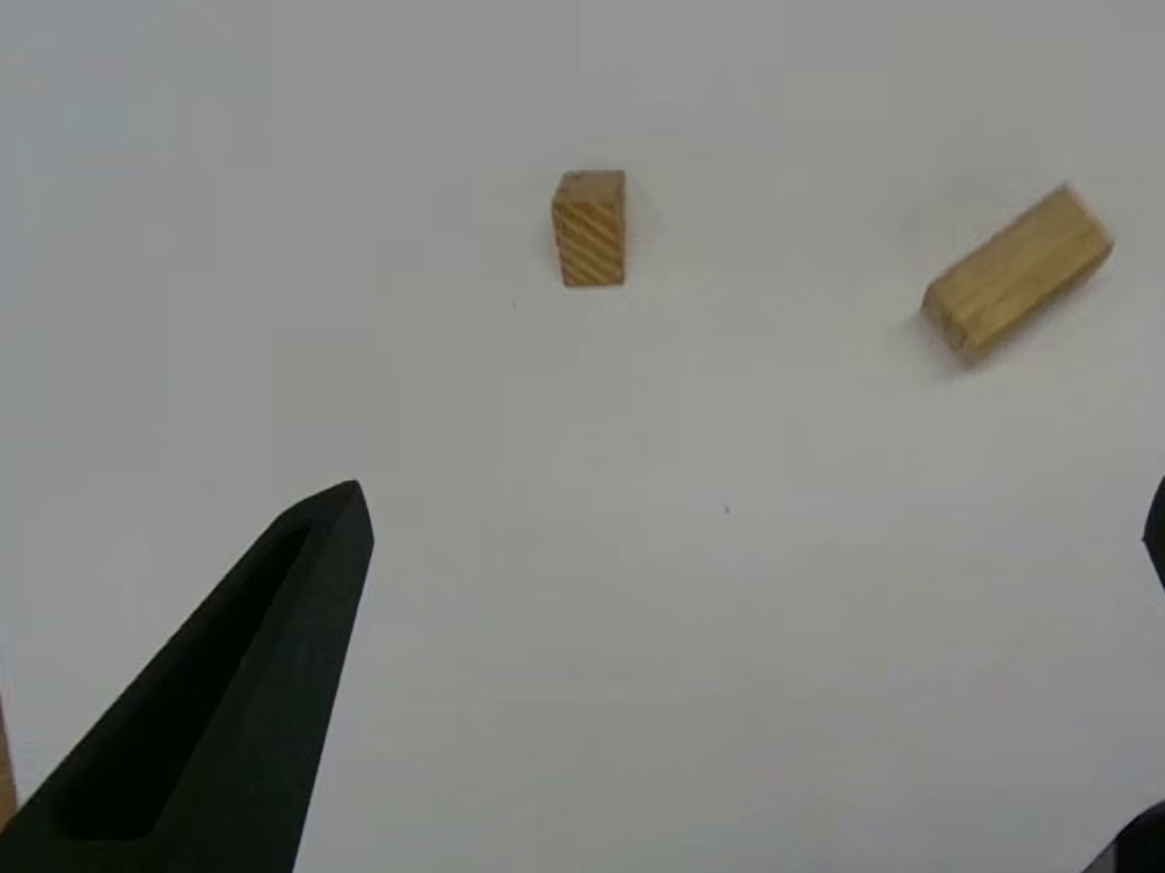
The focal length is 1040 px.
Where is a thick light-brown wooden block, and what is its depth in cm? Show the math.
Location: (1048, 247)
Opposite edges: (940, 332), (1090, 217)
Apparent size = sqrt((1090 - 940)**2 + (332 - 217)**2) = 189 px
Physical size ~ 6.4 cm
Distance from the camera = focal length * physical size / apparent size = 1040 * 6.4 / 189 = 35.2 cm
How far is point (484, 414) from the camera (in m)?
0.413
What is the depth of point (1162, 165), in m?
0.389
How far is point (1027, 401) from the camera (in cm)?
38.8
